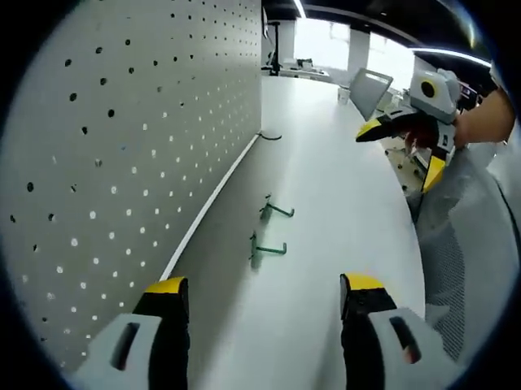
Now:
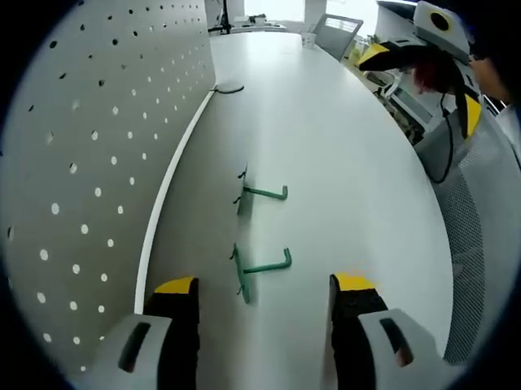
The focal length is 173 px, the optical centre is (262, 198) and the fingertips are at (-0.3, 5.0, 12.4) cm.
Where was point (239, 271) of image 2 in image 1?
[253, 246]
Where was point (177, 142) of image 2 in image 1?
[223, 174]
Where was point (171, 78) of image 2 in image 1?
[224, 112]
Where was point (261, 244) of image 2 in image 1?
[270, 237]
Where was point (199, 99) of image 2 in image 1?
[246, 140]
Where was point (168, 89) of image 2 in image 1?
[221, 122]
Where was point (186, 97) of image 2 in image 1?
[232, 131]
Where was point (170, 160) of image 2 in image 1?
[216, 186]
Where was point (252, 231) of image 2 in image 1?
[267, 230]
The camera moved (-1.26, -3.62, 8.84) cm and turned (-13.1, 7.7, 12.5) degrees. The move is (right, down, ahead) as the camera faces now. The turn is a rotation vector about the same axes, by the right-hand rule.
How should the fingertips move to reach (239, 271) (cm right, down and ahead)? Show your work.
In image 1: (253, 246)
Lens distortion: small
Without the rotation = (253, 246) rotated by (13.1, -7.7, -12.5) degrees = (236, 209)
Parallax in y = 209 − 271 = -62 px
Pixels from centre = 209 − 198 = 11 px
Depth = (focal length × move down − pixels from centre × move ahead) / parallax = (173 × (-3.62) − 11 × 8.84) / (-62) = (-626.26 − 97.24) / (-62) = -723.5 / (-62) = 11.7 cm
Right of the camera ≈ -1.7 cm
Down from the camera ≈ 5.3 cm
From the fingertips = (right, down, depth) − fingertips = (-1.7, 5.3, 11.7) − (-0.3, 5.0, 12.4) = (-1.4, 0.3, -0.7) cm
Is that point where the fingertips would close? yes
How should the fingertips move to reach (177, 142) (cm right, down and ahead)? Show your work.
In image 1: (223, 174)
Lens distortion: too large to triangulate
Depth by eye ≈ 17.8 cm
Right of the camera ≈ -10.1 cm
Down from the camera ≈ -6.6 cm
From the fingertips = (right, down, depth) − fingertips = (-10.1, -6.6, 17.8) − (-0.3, 5.0, 12.4) = (-9.8, -11.6, 5.4) cm
Is that point where the fingertips would close? no
